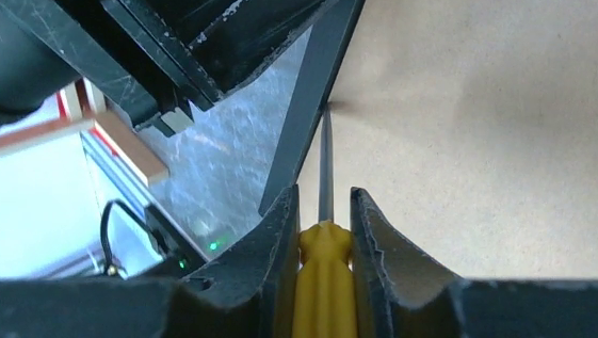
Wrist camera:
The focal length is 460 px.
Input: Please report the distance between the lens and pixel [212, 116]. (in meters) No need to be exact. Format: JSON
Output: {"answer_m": 0.36}
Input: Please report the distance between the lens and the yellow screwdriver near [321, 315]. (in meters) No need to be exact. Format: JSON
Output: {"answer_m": 0.10}
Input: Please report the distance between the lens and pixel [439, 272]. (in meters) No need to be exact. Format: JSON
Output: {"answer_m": 0.08}
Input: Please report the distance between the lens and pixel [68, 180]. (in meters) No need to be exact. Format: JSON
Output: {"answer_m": 0.74}
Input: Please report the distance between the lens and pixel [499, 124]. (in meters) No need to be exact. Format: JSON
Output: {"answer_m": 0.18}
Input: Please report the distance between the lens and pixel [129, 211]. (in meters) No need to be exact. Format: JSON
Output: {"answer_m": 0.62}
